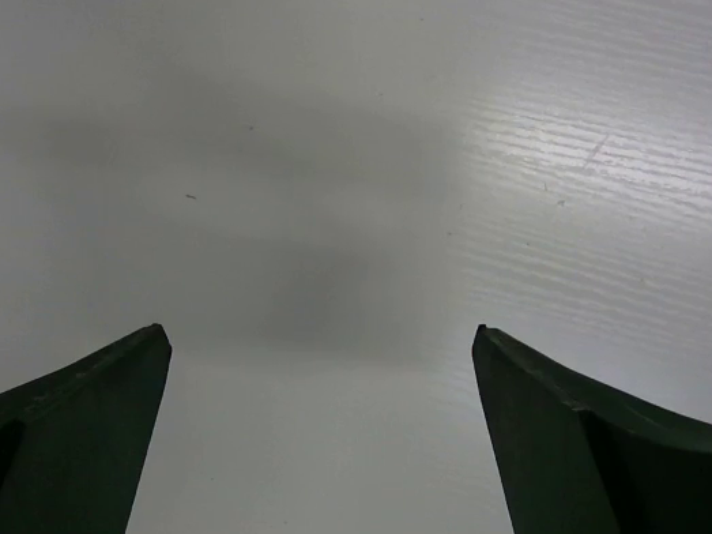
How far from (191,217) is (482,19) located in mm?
129

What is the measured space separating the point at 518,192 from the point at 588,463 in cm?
13.3

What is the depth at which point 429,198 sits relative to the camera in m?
0.202

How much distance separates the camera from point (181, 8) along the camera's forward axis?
0.614ft

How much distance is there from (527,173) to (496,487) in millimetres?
139

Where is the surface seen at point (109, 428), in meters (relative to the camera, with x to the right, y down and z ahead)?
(-0.052, 0.034, 0.111)

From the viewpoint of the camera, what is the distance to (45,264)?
0.723ft

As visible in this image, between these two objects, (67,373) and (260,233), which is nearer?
(67,373)

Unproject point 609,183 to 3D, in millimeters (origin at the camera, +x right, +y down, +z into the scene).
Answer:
(92, -31, 196)

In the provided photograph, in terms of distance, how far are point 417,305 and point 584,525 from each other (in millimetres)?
134

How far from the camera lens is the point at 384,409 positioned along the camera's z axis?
230 mm

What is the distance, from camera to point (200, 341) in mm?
226

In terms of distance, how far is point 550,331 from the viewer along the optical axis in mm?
215

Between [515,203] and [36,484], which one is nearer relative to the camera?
[36,484]

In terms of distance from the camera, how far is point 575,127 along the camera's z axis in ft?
0.626

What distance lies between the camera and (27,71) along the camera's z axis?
0.645 ft

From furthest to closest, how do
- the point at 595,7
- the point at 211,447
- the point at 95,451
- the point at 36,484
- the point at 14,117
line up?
the point at 211,447 → the point at 14,117 → the point at 595,7 → the point at 95,451 → the point at 36,484

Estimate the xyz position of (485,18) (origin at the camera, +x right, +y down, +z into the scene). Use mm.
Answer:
(44, -85, 182)

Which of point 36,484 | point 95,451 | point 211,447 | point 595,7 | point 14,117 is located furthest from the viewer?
point 211,447

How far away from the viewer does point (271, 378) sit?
0.229m

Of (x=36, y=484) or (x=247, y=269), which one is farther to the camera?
(x=247, y=269)

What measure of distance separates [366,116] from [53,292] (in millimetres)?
152

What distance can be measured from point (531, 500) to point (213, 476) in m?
0.182
